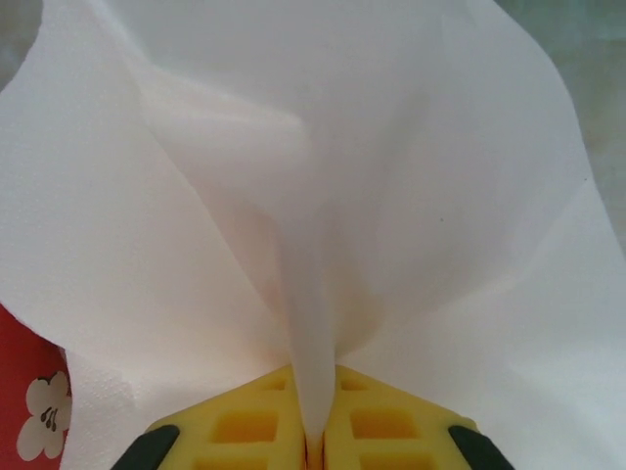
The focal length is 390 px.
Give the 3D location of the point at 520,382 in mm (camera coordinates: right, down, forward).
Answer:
(90, 62, 165)

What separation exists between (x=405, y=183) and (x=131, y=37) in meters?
0.146

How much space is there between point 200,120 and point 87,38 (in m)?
0.066

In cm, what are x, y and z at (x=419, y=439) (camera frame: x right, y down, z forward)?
(1.7, 3.2, 6.2)

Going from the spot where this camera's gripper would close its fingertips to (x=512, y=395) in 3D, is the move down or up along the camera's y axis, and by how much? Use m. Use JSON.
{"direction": "down", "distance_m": 0.031}

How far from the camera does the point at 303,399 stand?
0.075 meters

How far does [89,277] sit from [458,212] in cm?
15.7

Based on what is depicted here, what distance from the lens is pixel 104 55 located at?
178mm

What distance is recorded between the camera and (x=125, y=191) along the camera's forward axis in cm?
16.4

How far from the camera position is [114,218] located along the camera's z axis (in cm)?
15.9

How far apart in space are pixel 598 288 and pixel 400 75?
13.3cm

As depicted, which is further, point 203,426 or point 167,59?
point 167,59

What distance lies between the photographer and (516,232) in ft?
0.579

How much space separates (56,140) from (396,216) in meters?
0.151

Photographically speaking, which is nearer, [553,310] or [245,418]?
[245,418]

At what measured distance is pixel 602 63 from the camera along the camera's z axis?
0.219 m

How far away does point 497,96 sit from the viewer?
183mm

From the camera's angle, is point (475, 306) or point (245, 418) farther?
point (475, 306)

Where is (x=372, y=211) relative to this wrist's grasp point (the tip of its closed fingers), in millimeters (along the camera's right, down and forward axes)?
(26, -48, 80)

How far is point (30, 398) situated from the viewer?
161 millimetres

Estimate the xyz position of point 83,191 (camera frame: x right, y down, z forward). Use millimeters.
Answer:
(-96, -20, 159)

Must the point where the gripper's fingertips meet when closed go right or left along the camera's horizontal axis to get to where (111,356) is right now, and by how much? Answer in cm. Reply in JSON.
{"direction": "left", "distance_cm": 7.7}

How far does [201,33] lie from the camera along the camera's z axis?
185mm

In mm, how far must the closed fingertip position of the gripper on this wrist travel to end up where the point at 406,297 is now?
82
